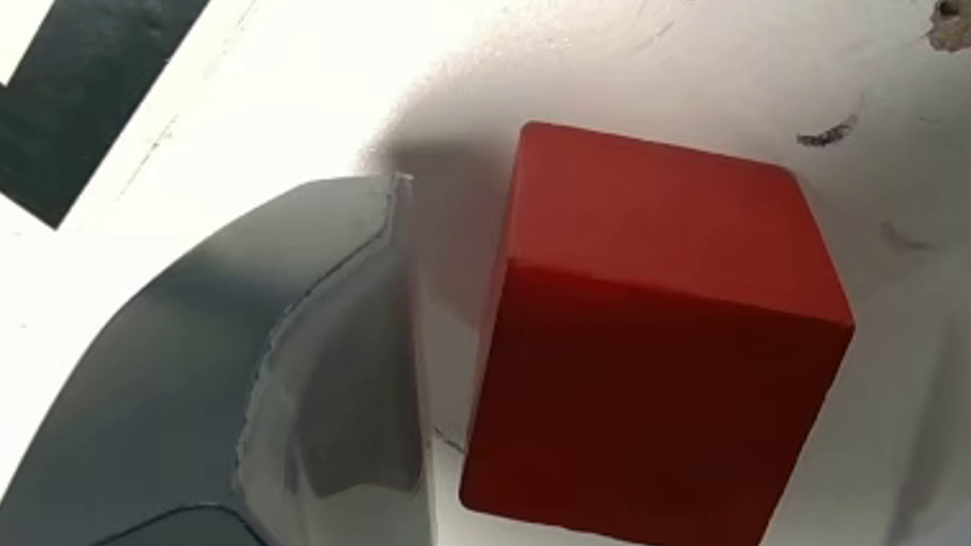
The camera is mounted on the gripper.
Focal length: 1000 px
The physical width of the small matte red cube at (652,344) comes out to 39 millimetres.
